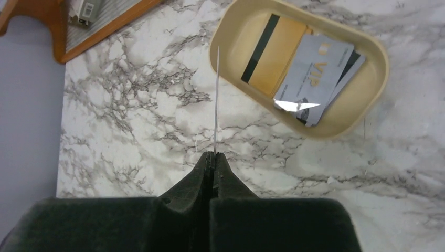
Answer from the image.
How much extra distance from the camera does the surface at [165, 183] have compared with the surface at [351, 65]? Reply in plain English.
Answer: Along the depth axis, the surface at [165, 183] lies beyond the surface at [351, 65] by 17.4 cm.
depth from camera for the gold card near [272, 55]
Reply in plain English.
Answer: The gold card near [272, 55] is at a depth of 26.9 cm.
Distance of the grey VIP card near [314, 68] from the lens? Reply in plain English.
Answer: The distance from the camera to the grey VIP card near [314, 68] is 23.9 cm.
